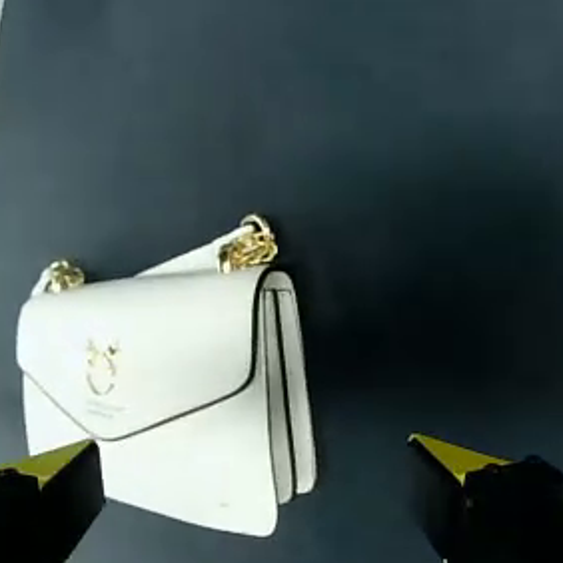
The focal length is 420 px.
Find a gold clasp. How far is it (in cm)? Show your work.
Location: (254, 246)
Edge pixels: (223, 247), (274, 236)
Size in the image = sqrt((274 - 223)^2 + (247 - 236)^2) = 52 px
True size: about 2.8 cm
Depth = focal length * true size / size in the image = 420 * 2.8 / 52 = 22.6 cm
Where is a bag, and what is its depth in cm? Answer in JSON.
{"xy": [174, 366], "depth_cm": 20.2}
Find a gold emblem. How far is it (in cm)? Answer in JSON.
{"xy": [102, 370], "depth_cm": 22.7}
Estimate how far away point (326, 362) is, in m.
0.225
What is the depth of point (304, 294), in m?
0.230
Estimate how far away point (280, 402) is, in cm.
19.4
